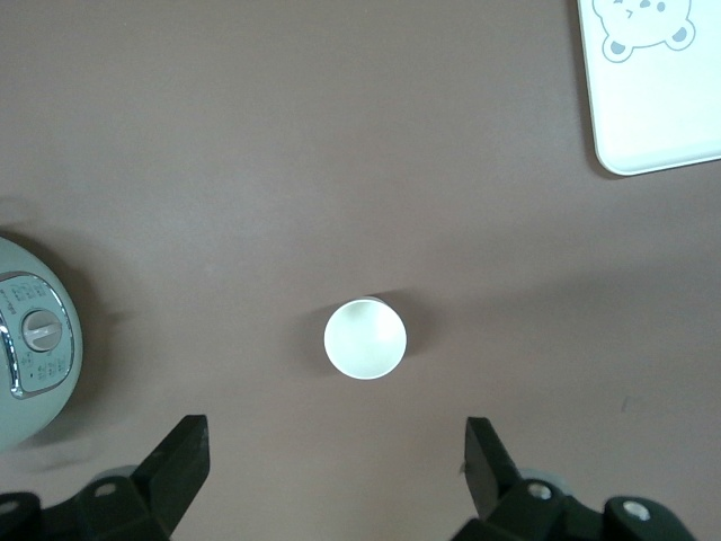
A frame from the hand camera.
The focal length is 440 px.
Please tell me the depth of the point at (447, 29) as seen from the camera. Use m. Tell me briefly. About 0.454 m.
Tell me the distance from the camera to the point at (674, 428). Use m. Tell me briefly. Somewhere near 0.495 m.
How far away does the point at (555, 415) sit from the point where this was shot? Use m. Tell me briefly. Around 0.498 m.
